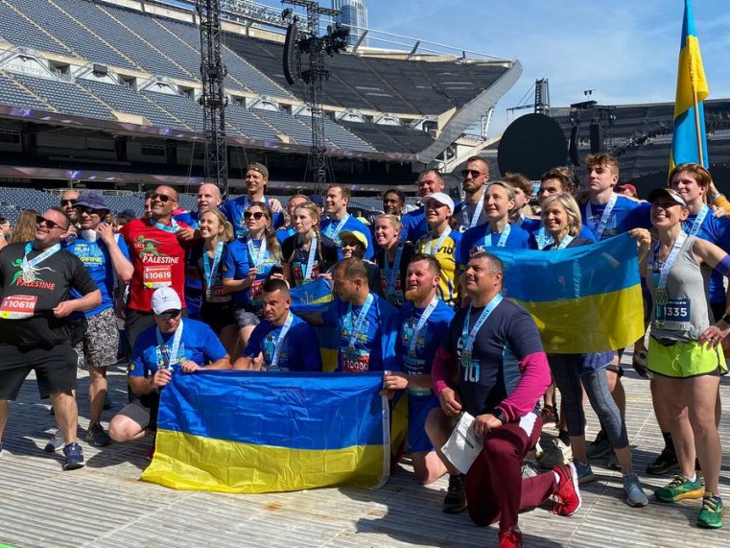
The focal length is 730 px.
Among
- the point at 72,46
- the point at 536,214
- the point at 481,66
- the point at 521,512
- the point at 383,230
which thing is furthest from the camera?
the point at 481,66

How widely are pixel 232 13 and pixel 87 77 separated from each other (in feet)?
73.0

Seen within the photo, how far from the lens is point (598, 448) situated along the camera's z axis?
16.9ft

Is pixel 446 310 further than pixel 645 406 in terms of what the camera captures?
No

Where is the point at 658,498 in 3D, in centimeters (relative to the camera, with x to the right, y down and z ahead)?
(173, 132, 435)

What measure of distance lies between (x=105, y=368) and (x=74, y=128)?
107 ft

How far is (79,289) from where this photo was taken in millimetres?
5497

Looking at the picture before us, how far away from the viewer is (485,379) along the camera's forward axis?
3.92 meters

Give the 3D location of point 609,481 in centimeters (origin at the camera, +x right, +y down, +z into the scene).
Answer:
(155, 131, 468)

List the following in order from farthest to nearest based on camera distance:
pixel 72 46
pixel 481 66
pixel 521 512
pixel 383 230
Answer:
pixel 481 66 → pixel 72 46 → pixel 383 230 → pixel 521 512

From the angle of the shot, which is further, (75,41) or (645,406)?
(75,41)

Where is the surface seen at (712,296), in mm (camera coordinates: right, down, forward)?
(2261, 142, 4753)

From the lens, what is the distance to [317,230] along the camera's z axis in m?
6.38

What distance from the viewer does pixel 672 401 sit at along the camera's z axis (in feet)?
13.4

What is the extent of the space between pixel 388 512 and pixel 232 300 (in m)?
2.52

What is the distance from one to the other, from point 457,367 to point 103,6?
50.9 meters

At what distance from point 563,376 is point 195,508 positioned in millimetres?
2408

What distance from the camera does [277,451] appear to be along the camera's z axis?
15.7 ft

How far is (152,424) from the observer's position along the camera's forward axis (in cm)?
552

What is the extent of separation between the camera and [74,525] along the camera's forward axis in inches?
169

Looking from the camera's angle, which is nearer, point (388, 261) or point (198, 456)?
point (198, 456)

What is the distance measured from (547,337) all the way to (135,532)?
270 cm

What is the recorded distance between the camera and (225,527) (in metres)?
4.20
